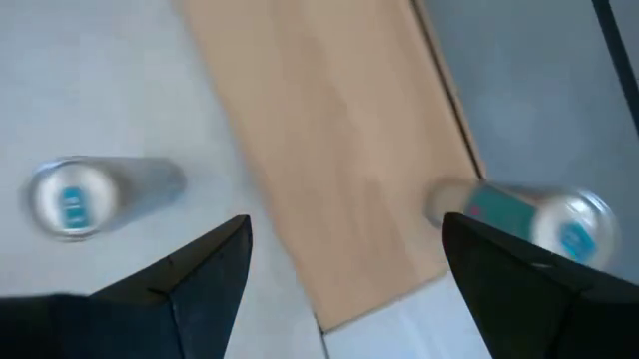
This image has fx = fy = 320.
Q: Suppose the blue-and-silver can at x=69, y=195 stays put and the gripper edges right from the camera's view. Does the gap between them shrink?
A: no
Q: If the pink-and-teal can at x=540, y=219 were pushed toward the left edge of the photo, would it get horizontally farther from the blue-and-silver can at x=69, y=195?
A: no
Q: Which side border of the image, right or left, has more space between it and the pink-and-teal can at x=540, y=219?
A: left
